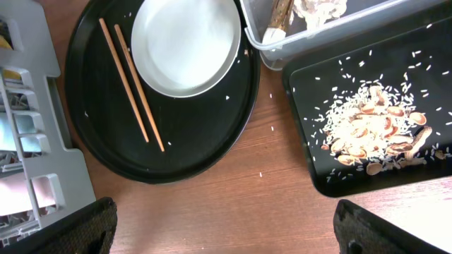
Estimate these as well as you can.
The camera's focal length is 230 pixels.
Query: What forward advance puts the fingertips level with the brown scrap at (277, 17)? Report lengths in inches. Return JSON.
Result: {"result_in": 10.7}
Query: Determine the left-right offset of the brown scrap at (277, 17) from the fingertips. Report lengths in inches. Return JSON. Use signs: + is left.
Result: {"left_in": -2.8}
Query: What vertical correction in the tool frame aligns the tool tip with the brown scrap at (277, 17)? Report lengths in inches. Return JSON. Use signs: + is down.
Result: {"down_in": -3.0}
